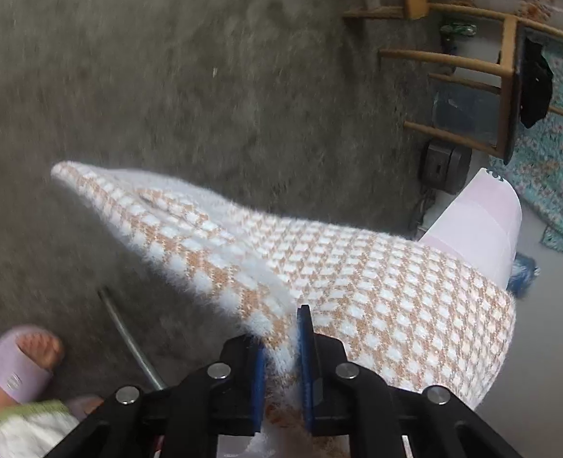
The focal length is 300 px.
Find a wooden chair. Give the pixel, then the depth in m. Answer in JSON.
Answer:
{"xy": [508, 75], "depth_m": 0.489}

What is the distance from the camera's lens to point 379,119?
2.846ft

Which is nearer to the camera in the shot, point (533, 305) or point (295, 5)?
point (295, 5)

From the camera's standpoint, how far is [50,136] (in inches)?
11.67

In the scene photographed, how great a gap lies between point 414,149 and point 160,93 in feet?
3.517

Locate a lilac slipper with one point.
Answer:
(11,374)

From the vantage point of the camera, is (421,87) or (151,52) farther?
(421,87)

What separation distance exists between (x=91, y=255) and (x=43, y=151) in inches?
7.26

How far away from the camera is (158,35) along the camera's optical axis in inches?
13.57

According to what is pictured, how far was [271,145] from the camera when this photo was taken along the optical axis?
0.598 metres

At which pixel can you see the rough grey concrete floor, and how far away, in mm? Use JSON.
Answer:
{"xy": [88, 55], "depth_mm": 288}

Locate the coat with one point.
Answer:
[377,292]

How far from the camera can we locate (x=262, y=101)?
53.5cm

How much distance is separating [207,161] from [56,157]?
0.861 ft

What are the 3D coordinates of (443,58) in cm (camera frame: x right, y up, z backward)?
(41.6, 44.8, -59.1)

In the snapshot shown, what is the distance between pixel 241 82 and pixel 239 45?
2.80 inches

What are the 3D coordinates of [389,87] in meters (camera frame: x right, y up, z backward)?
(0.344, 0.459, -0.832)

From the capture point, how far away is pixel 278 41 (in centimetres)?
49.6

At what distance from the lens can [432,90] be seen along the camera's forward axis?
1077mm

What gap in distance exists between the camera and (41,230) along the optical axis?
1.073ft

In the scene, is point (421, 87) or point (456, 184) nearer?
point (421, 87)

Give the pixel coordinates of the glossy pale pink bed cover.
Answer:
[488, 219]
